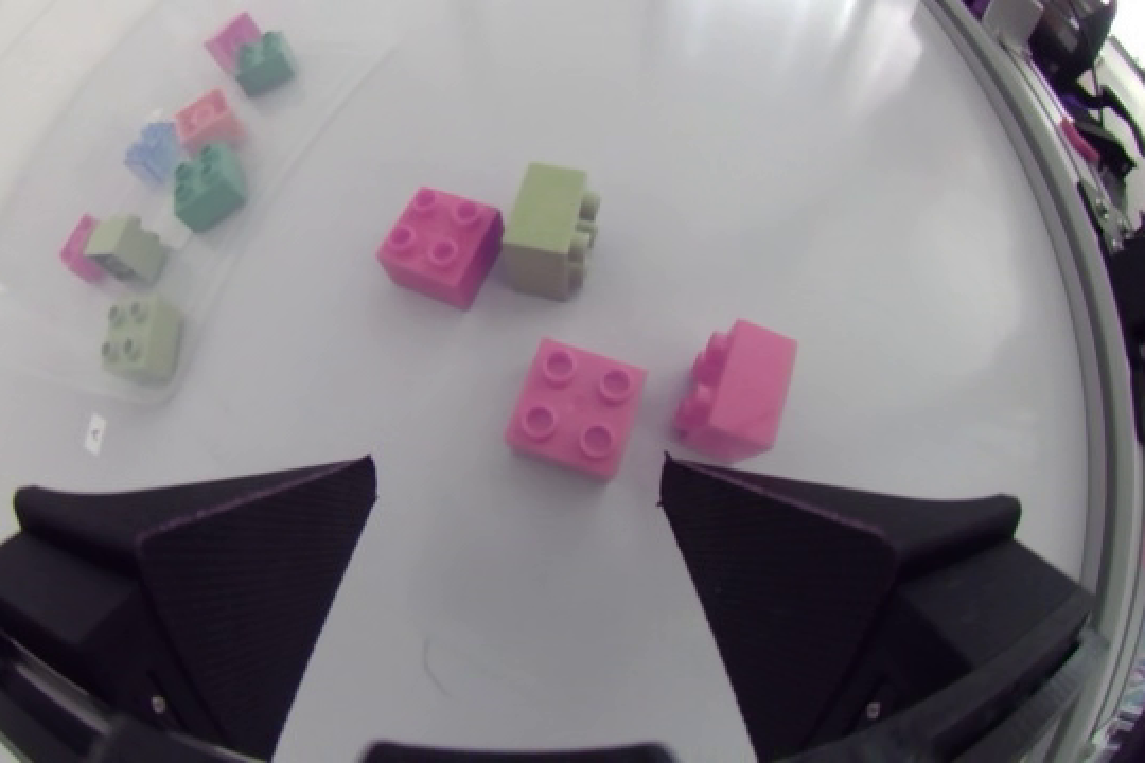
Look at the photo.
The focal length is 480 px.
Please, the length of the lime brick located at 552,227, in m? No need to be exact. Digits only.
0.04
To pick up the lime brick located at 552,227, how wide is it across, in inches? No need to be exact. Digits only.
1
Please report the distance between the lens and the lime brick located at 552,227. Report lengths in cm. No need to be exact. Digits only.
13
